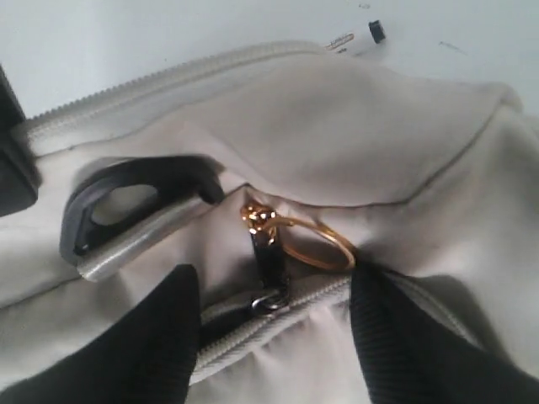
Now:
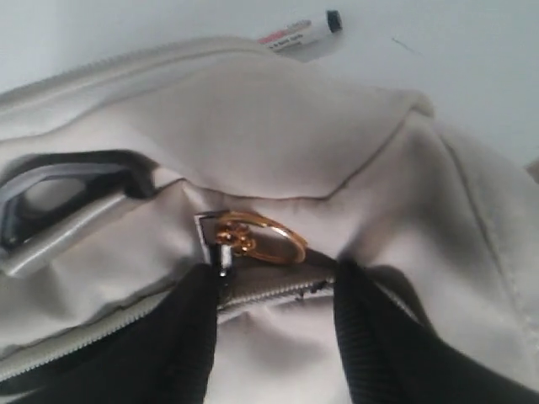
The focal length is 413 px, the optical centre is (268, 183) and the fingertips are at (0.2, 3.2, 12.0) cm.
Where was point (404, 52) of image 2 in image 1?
[454, 54]
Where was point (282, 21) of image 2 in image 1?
[324, 38]
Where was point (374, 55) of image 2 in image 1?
[422, 60]
